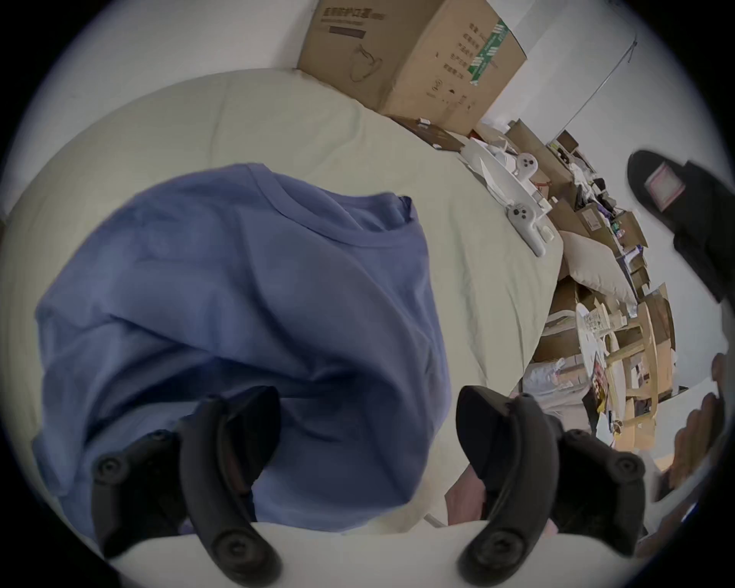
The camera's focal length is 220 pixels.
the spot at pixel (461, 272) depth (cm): 25.1
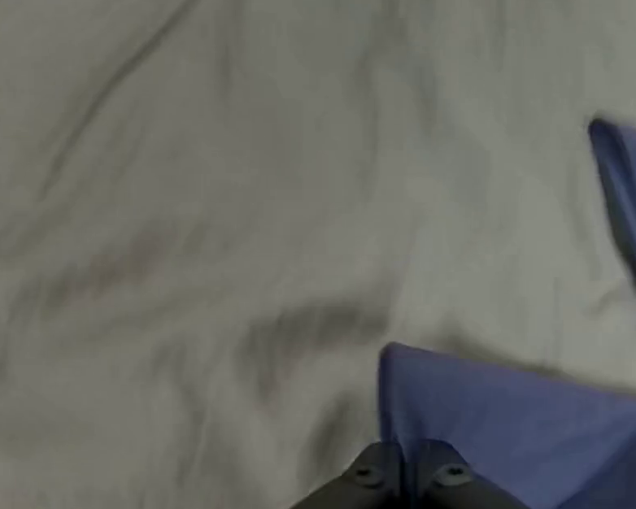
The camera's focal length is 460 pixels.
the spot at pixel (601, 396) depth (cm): 13.1
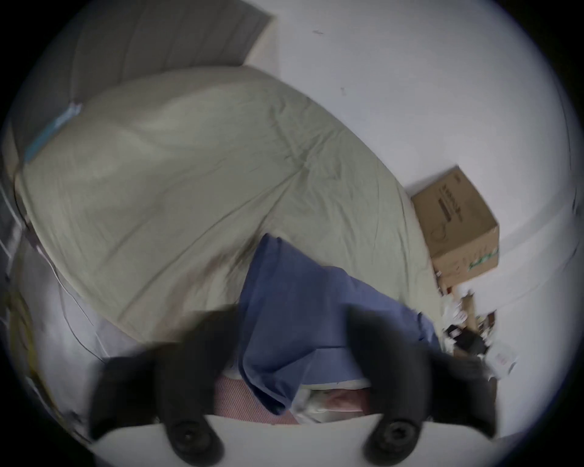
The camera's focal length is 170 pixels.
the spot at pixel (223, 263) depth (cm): 16.8
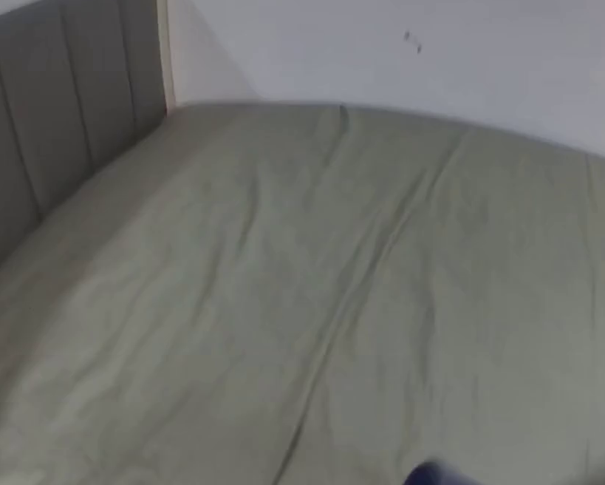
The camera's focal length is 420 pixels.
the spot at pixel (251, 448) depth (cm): 31.4
